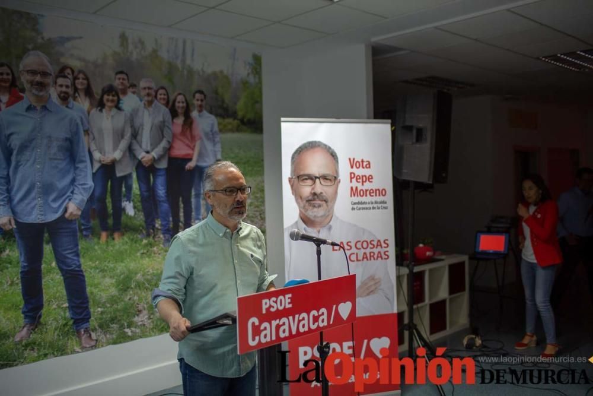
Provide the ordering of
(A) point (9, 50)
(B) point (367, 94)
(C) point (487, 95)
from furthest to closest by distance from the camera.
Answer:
(C) point (487, 95) > (B) point (367, 94) > (A) point (9, 50)

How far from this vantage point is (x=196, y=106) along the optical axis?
14.9 ft

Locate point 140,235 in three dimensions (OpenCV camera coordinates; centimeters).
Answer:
(-126, 31, 423)

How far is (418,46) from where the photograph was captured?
4.82 meters

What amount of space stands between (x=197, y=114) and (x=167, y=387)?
7.53ft

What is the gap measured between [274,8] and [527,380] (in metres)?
3.40

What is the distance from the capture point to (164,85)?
4.34 m

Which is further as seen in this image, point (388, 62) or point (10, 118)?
point (388, 62)

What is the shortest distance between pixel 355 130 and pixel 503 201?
4.80m

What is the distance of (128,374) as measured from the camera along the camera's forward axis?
13.3ft

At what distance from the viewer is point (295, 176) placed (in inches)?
147

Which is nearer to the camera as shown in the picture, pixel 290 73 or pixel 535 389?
pixel 535 389

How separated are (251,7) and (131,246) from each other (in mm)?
2042

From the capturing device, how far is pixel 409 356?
4273 millimetres

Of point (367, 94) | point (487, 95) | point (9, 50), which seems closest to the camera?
point (9, 50)

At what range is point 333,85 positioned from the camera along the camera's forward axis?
197 inches

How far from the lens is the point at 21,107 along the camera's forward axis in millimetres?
3553

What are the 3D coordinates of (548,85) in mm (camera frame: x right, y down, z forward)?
(3379, -1512, 7035)

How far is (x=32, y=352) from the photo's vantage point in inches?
142

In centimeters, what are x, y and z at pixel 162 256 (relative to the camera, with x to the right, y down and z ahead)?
(-111, 49, 434)

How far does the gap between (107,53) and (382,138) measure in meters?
2.21

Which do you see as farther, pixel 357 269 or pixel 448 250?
pixel 448 250

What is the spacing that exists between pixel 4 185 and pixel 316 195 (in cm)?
212
